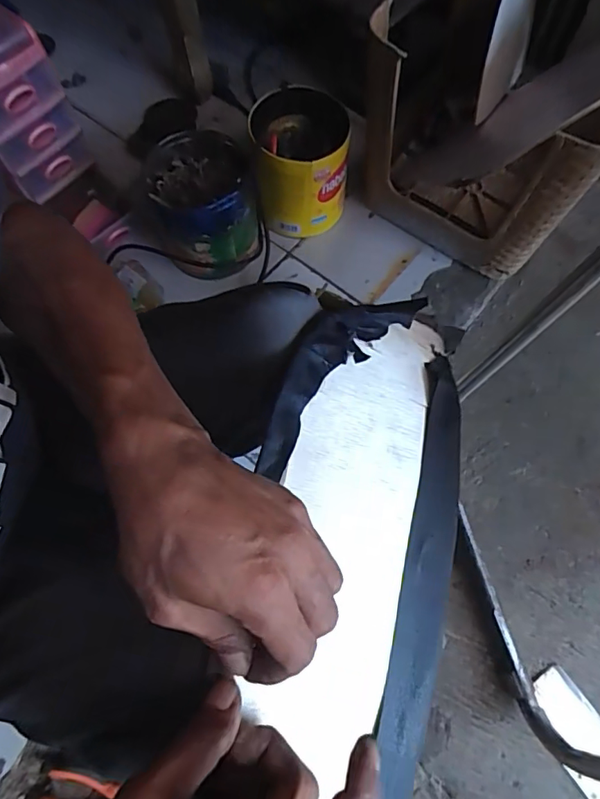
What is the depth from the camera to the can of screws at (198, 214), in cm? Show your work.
Edges: (201, 130), (201, 279)
True size across the view ≈ 22.4 cm
Apparent size = 279 - 130 = 149 px
Focal length ≈ 510 px
Depth = focal length * true size / apparent size = 510 * 22.4 / 149 = 76.7 cm
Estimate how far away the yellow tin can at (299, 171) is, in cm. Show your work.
Edges: (289, 85), (315, 236)
True size across the view ≈ 23.7 cm
Apparent size = sqrt((315 - 289)^2 + (236 - 85)^2) = 153 px
Depth = focal length * true size / apparent size = 510 * 23.7 / 153 = 79.0 cm
